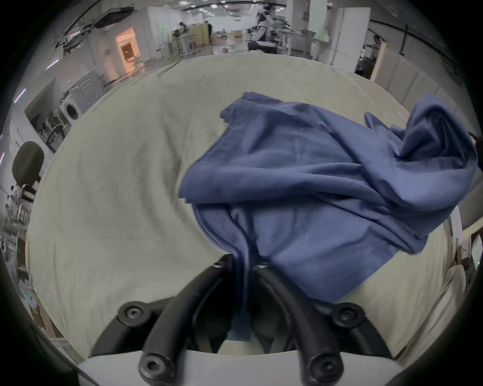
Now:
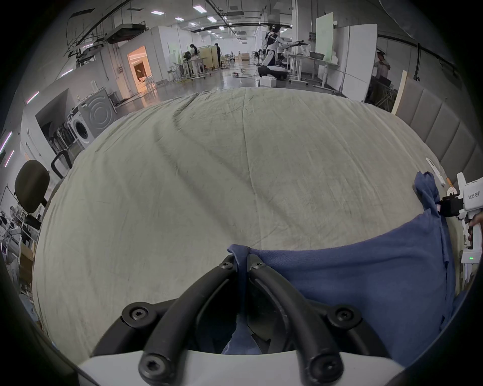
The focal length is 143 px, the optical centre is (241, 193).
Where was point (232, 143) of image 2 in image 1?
[194, 79]
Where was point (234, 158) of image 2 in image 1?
[193, 84]
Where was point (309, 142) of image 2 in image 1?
[252, 74]
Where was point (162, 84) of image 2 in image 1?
[150, 63]
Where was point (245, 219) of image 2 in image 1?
[189, 102]
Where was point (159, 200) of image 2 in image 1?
[140, 109]
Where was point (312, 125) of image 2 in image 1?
[262, 68]
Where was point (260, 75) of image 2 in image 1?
[249, 49]
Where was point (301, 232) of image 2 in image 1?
[223, 103]
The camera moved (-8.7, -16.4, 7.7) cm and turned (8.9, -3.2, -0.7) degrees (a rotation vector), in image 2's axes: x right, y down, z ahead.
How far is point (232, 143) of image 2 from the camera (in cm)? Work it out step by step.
Same point in image 1: (194, 79)
Lens distortion: too large to triangulate
Estimated depth ~ 26.5 cm
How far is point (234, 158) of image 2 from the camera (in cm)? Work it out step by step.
Same point in image 1: (193, 84)
Lens distortion: too large to triangulate
Estimated depth ~ 23.8 cm
